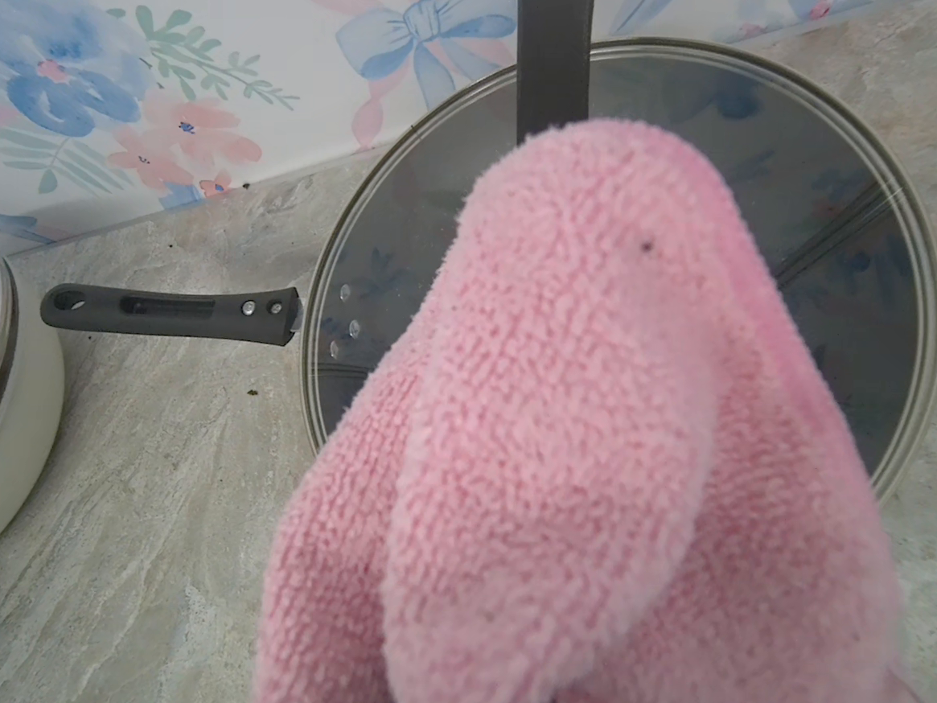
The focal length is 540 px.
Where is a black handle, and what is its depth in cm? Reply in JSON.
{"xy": [258, 315], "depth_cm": 33.8}
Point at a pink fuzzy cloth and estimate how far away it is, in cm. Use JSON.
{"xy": [580, 520], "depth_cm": 7.0}
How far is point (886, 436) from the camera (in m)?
0.21
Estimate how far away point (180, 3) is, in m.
0.40
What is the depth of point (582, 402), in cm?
7.2
